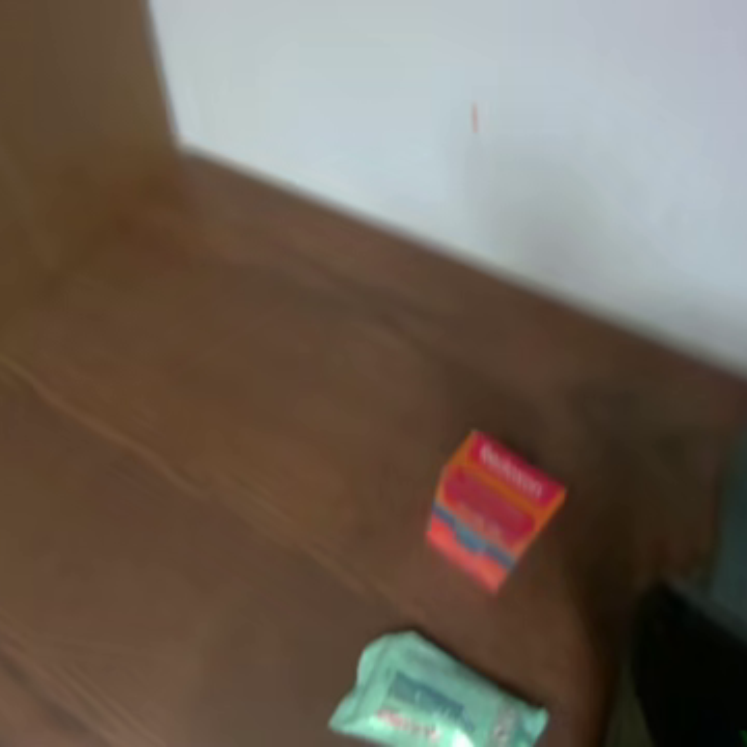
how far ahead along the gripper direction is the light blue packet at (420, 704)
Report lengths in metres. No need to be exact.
0.24 metres
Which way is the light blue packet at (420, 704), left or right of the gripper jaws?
right
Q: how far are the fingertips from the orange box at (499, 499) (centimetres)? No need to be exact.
35 centimetres
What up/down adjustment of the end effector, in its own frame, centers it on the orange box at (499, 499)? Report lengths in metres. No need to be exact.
down 0.18 metres
